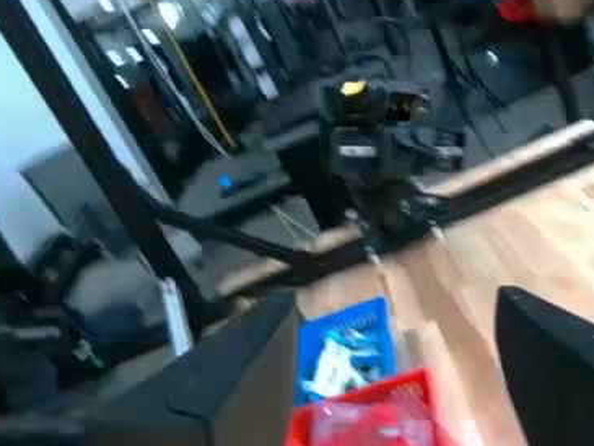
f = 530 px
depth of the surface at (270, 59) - 8.4 feet.
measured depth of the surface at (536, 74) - 11.0 feet.
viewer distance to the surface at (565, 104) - 8.7 feet.
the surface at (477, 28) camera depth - 10.9 feet.
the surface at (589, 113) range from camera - 10.0 feet.
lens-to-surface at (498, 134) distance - 10.3 feet.
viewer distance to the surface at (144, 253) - 2.8 feet.
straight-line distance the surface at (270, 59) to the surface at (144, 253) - 6.3 feet.
